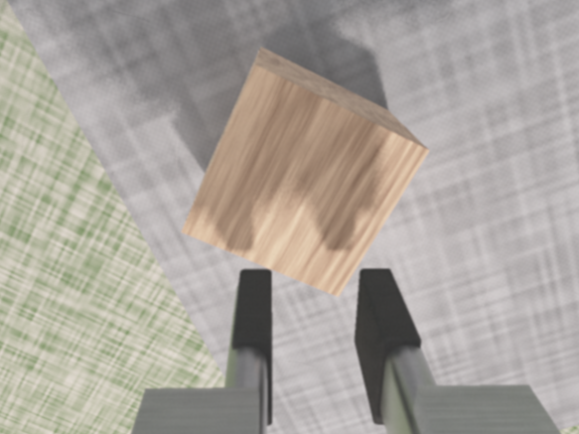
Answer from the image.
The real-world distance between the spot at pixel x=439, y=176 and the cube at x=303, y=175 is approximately 7.9 centimetres.
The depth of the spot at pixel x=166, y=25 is 16.8 centimetres.
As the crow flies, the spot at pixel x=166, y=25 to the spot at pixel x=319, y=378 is 16.7 centimetres.
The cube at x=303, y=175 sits 13.6 centimetres from the camera.
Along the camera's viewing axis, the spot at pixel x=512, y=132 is 18.7 centimetres out.
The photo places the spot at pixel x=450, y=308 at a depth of 21.9 centimetres.
